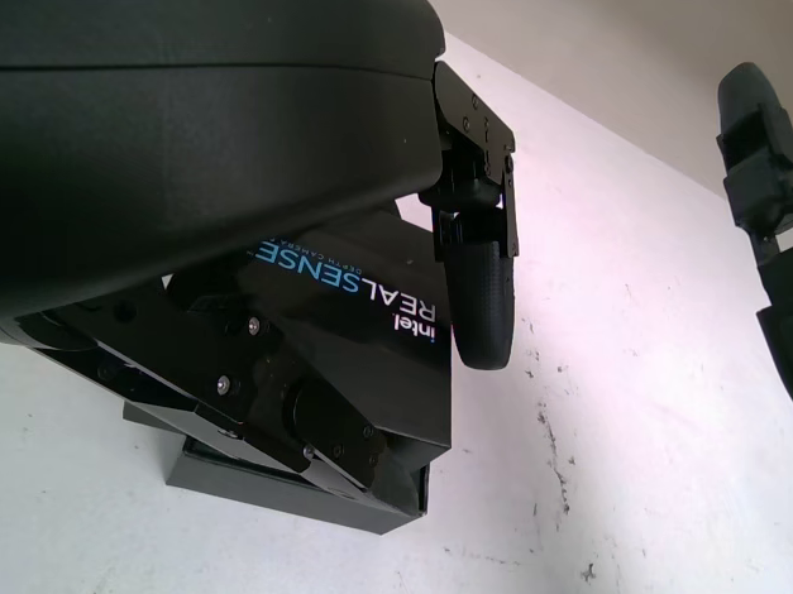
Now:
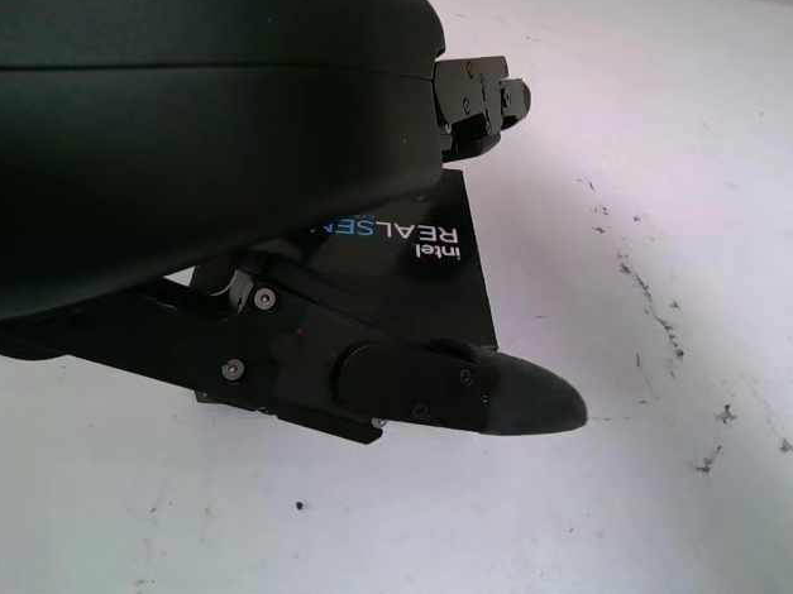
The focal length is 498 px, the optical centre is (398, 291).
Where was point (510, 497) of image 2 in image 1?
out of view
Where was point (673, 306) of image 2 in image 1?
[570, 462]
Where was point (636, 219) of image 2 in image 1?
[559, 370]
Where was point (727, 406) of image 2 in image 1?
[591, 565]
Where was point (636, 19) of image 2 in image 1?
[597, 171]
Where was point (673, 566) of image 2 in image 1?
out of view
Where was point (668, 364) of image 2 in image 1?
[556, 517]
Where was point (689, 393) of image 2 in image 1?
[566, 548]
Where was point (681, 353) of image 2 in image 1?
[567, 508]
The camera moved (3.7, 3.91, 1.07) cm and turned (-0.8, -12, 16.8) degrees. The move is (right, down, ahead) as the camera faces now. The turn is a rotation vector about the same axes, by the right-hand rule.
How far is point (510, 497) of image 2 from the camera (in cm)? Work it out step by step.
Same point in image 1: out of view, so can't triangulate
Estimated depth ≈ 15.1 cm
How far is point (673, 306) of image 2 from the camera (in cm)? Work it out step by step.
Same point in image 1: (570, 462)
Lens distortion: small
With the camera's turn undone = (570, 462) rotated by (0.8, 12, -16.8) degrees = (744, 394)
Parallax in y = 394 − 306 = 88 px
Pixels from centre = 394 − 291 = 103 px
Depth = (focal length × move down − pixels from centre × move ahead) ÷ parallax = (498 × 3.91 − 103 × 1.07) ÷ 88 = (1947.18 − 110.21) ÷ 88 = 1836.97 ÷ 88 = 20.9 cm
